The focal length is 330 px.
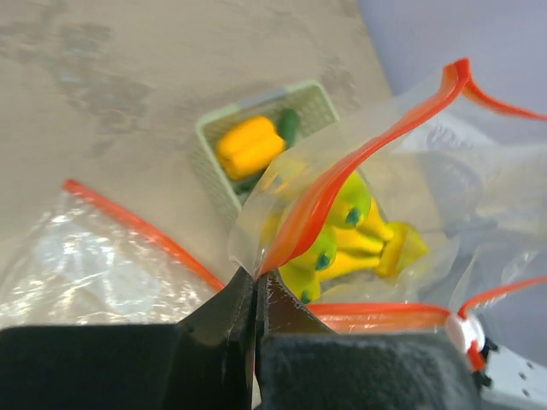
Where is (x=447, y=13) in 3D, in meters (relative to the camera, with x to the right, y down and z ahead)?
(0.313, -0.360, 0.607)

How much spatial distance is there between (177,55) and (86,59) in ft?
0.378

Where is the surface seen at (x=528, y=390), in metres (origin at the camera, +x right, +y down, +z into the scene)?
(0.300, 0.219, 0.394)

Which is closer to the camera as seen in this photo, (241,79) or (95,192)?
(95,192)

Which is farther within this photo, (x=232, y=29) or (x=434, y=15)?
(x=434, y=15)

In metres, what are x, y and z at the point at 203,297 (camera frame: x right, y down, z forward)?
(-0.093, 0.113, 0.418)

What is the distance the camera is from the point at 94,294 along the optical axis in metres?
0.357

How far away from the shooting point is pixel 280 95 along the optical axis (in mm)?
432

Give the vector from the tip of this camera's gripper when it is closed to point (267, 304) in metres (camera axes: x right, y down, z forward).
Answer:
(0.005, 0.001, -0.058)

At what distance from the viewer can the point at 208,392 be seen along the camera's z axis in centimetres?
5.0

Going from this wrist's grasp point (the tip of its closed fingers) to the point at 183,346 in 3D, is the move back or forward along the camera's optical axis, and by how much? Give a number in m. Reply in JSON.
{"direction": "back", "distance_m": 0.111}

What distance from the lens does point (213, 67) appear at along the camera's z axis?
48.8 centimetres

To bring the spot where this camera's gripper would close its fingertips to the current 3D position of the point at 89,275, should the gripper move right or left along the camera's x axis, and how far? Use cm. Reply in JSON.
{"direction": "left", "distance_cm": 19.7}

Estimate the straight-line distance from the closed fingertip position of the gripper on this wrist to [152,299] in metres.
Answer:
0.288

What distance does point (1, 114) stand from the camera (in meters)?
0.347

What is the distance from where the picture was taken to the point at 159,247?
15.81 inches

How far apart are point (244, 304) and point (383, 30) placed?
0.779 meters

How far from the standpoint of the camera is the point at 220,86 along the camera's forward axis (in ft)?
1.600

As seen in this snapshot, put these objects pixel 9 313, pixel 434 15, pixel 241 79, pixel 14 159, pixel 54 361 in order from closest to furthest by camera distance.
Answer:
pixel 54 361
pixel 9 313
pixel 14 159
pixel 241 79
pixel 434 15

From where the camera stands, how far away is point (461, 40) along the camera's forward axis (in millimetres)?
602

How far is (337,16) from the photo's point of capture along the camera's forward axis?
0.653 meters

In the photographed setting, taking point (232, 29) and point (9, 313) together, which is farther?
point (232, 29)

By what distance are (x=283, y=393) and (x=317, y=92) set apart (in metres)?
0.484

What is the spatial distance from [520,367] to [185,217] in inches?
18.24

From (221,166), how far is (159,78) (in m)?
0.147

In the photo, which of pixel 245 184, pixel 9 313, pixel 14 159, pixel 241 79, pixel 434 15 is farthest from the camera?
pixel 434 15

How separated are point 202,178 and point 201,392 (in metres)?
0.405
